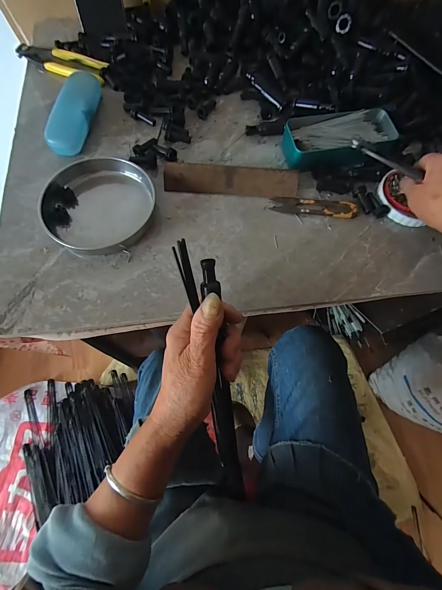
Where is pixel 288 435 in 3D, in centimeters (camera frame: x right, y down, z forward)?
(11.3, 23.5, 49.5)

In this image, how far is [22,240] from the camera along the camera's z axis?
0.385 meters

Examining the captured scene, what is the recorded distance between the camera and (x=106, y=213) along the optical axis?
0.405 m

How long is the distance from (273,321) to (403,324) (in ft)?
1.356

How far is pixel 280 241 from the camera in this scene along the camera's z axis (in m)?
0.388

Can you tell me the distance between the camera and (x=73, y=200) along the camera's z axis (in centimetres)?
41.2

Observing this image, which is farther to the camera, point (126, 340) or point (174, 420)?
point (126, 340)

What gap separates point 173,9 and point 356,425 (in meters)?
0.799

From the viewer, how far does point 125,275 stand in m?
0.365

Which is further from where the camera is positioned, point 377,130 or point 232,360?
point 377,130

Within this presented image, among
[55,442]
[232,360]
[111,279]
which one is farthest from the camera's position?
[55,442]

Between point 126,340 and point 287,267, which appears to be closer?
point 287,267

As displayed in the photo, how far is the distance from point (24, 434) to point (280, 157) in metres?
1.175

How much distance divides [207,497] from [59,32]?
84.9 cm

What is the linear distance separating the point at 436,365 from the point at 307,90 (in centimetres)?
77.1

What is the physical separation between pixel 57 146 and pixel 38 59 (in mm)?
243

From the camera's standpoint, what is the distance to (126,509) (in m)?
0.249

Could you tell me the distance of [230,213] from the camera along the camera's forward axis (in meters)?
0.404

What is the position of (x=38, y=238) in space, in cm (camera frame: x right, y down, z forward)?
(-23.5, -7.3, 38.2)

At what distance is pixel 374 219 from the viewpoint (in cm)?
40.7

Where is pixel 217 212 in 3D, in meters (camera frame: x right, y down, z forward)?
(-0.004, -0.112, 0.404)

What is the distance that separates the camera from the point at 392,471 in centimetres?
100.0

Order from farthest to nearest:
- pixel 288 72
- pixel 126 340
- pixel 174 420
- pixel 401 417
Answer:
1. pixel 401 417
2. pixel 126 340
3. pixel 288 72
4. pixel 174 420
